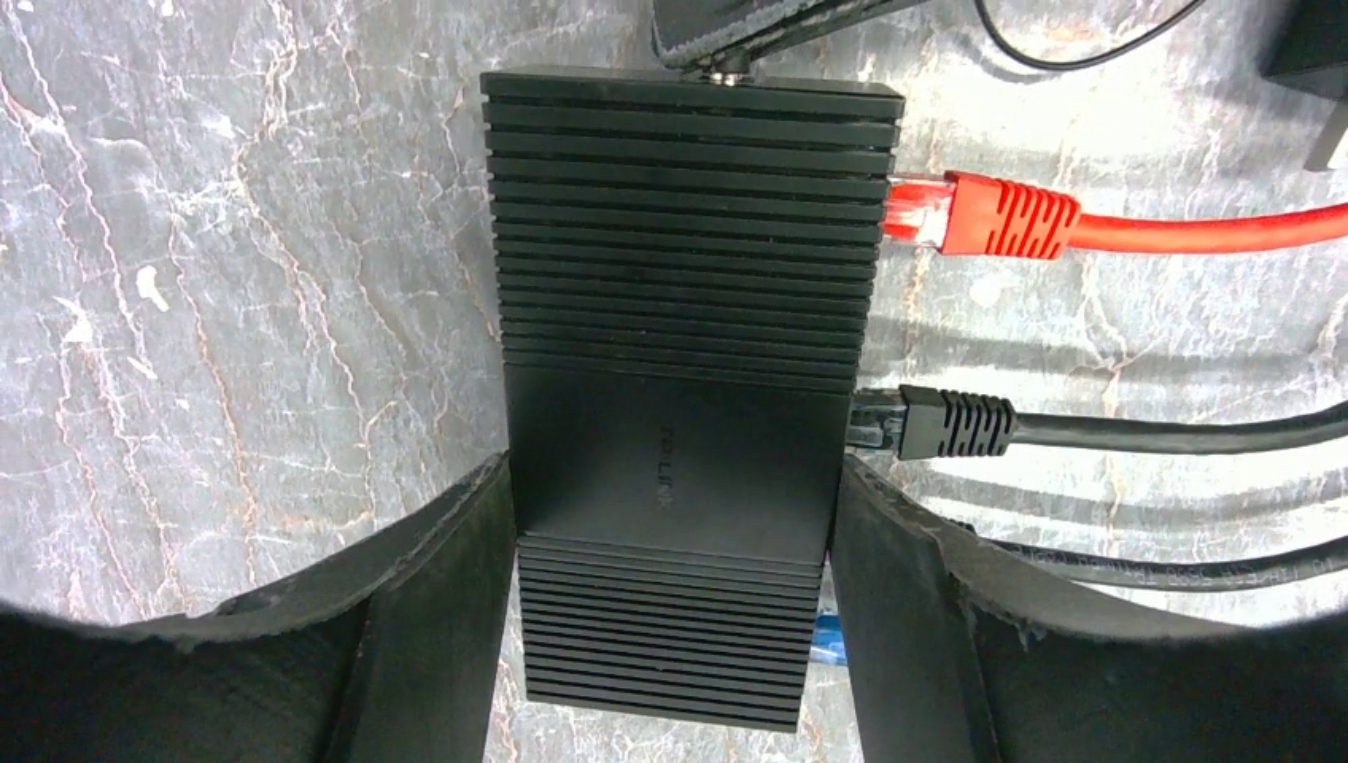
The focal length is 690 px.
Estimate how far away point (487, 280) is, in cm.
16.4
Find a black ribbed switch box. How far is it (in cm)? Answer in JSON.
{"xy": [690, 191], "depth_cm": 11.3}
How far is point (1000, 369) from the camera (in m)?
0.161
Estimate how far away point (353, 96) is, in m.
0.153
